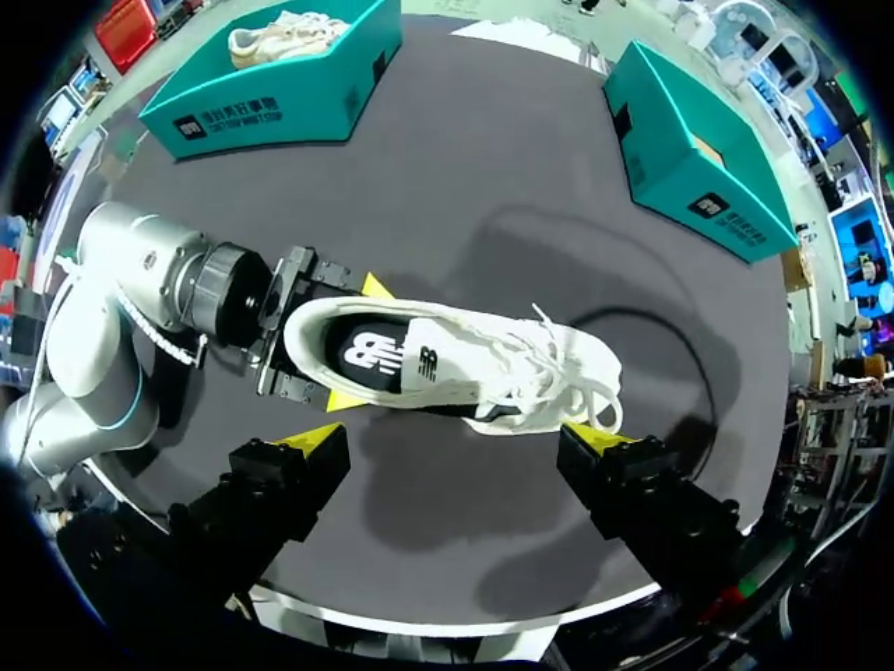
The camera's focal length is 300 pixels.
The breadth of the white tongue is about 1.5 inches.
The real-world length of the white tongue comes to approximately 2.2 inches.
